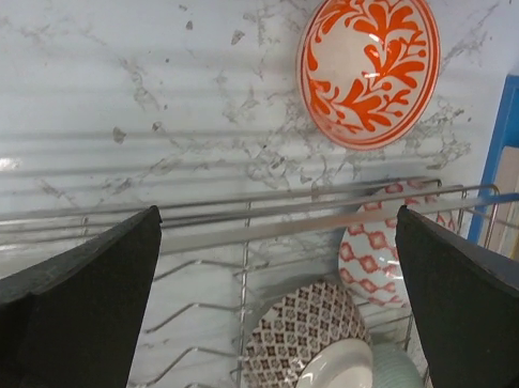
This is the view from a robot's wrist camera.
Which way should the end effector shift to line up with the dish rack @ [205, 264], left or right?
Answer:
Left
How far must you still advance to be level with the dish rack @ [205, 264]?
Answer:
7.3 centimeters
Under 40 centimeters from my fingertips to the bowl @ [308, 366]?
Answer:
Yes
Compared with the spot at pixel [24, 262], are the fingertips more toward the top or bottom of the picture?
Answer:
Top
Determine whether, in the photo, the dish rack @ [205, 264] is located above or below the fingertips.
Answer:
Below
